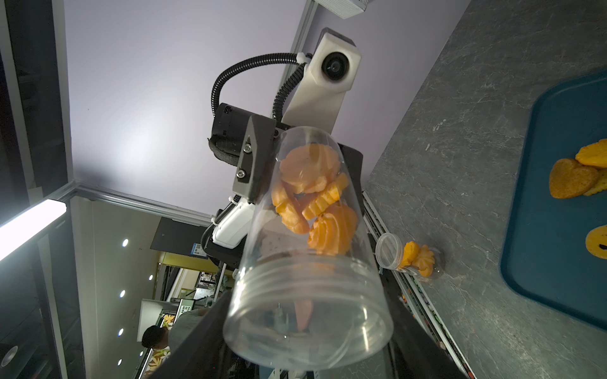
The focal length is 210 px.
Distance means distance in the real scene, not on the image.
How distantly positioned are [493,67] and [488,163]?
20.0cm

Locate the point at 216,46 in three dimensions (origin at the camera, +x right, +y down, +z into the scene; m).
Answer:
(-0.236, -0.342, 0.565)

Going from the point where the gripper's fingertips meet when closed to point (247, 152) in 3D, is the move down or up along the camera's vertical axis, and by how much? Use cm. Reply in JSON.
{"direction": "up", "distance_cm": 7.3}

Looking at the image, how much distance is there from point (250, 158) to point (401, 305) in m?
0.13

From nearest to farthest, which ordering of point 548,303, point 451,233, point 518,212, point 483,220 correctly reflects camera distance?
point 548,303
point 518,212
point 483,220
point 451,233

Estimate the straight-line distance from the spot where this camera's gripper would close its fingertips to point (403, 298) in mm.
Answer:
498

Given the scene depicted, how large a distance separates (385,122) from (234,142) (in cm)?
57.3

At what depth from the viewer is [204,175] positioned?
0.72 meters

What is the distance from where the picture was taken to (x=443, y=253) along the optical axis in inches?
16.99

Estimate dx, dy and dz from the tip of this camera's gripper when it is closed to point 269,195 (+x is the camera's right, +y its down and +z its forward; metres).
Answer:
(-0.023, -0.044, 0.036)

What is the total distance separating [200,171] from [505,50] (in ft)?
2.73

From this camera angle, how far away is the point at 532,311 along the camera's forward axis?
293mm

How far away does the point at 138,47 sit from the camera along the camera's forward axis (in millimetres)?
549

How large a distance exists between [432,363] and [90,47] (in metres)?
0.84

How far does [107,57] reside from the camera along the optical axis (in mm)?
553

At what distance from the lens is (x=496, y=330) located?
32.4 centimetres

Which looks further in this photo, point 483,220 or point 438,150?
point 438,150

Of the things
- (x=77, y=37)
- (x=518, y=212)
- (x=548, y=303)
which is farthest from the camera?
(x=77, y=37)

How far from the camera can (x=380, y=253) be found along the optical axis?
429mm

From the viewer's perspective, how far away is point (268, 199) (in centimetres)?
12.9

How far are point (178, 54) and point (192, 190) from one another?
388 millimetres

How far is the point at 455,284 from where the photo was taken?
0.40 m

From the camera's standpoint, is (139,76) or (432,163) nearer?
(432,163)

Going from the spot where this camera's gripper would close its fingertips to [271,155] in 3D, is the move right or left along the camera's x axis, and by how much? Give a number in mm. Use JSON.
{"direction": "left", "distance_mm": 24}

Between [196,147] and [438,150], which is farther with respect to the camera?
[196,147]

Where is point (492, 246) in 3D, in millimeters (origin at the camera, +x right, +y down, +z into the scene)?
(314, 98, 356)

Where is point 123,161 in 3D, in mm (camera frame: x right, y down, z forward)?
(-576, -68, 674)
